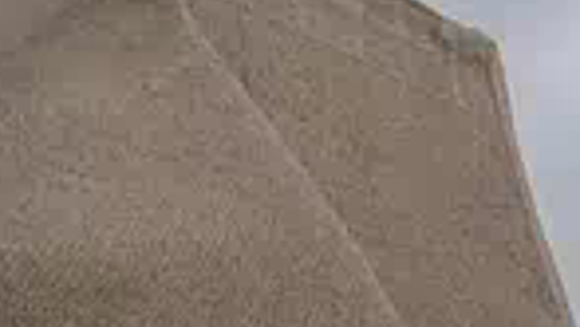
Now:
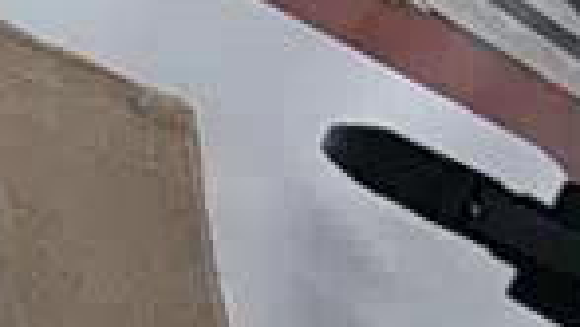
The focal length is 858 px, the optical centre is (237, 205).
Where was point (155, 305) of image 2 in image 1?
[483, 254]
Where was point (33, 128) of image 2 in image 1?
[344, 53]
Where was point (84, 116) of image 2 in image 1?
[390, 44]
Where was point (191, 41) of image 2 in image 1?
out of view
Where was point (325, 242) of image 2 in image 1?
out of view
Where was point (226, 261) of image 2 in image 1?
[544, 212]
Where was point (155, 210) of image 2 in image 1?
[470, 151]
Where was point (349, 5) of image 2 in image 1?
out of view
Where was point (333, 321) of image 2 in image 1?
out of view
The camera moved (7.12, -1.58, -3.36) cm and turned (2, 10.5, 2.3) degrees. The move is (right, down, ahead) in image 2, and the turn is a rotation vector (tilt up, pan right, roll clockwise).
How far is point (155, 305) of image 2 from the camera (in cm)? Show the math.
Same point in image 1: (483, 254)
Lens distortion: small
Corrected for the turn = (483, 254) rotated by (-2, -10.5, -2.3) degrees = (322, 275)
Shift in x = 322 - 155 = 167 px
Pixels from centre = 322 - 237 = 85 px
Depth = (focal length * move right - pixels from centre * move ahead) / shift = (858 * 7.12 - 85 * (-3.36)) / 167 = (6108.96 - (-285.6)) / 167 = 6394.56 / 167 = 38.3 cm
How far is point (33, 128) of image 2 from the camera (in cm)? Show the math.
Same point in image 1: (344, 53)
Lens distortion: small
Corrected for the turn = (344, 53) rotated by (-2, -10.5, -2.3) degrees = (181, 84)
Shift in x = 181 - 33 = 148 px
Pixels from centre = 181 - 237 = -56 px
Depth = (focal length * move right - pixels from centre * move ahead) / shift = (858 * 7.12 - (-56) * (-3.36)) / 148 = (6108.96 - 188.16) / 148 = 5920.8 / 148 = 40.0 cm
